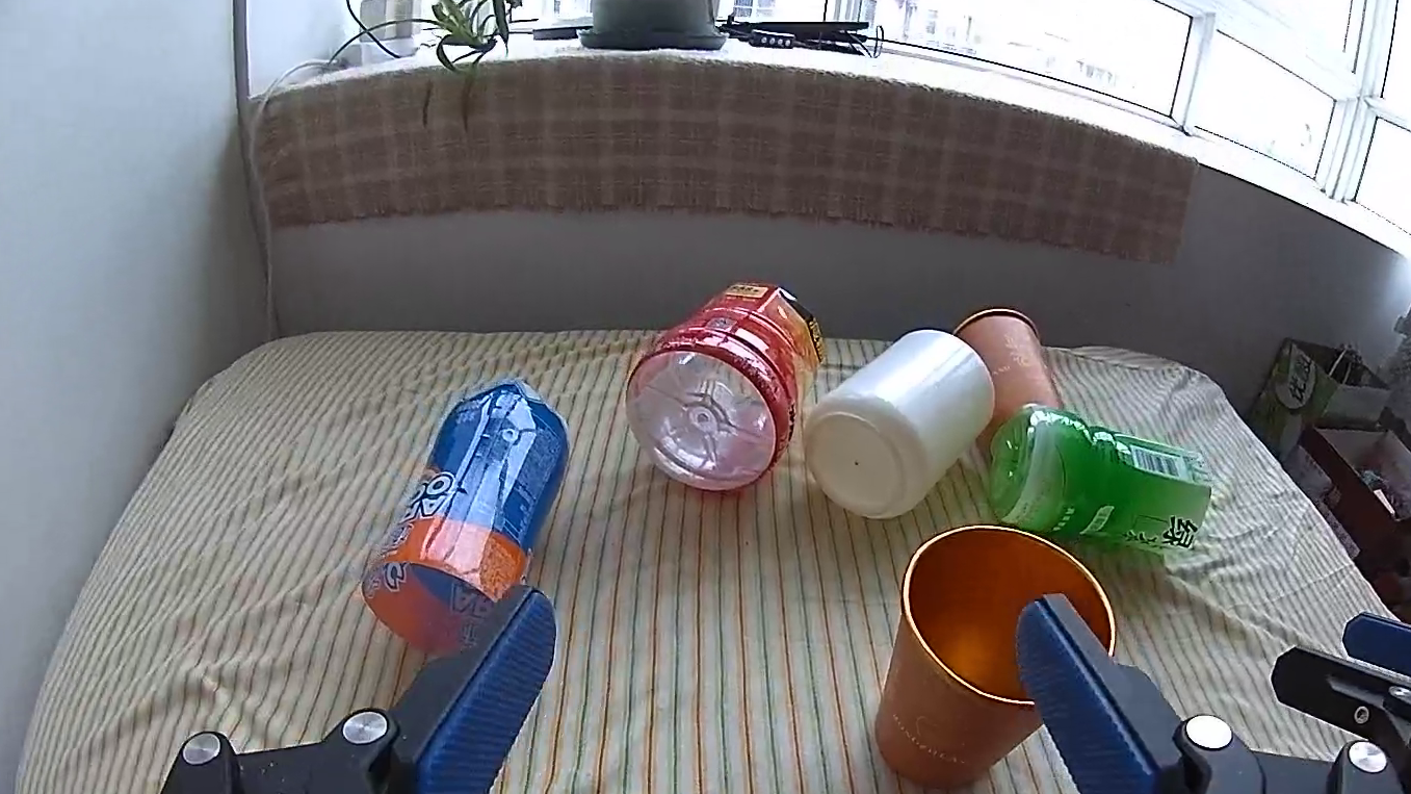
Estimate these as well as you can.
**Question:** I need the blue-orange container near (470,510) at the white cup. Do I move it left or right in the picture?
**Answer:** Right.

**Question:** Would the white cup be too wide to fit between fingers spread 30 mm apart? Answer yes or no.
**Answer:** Yes.

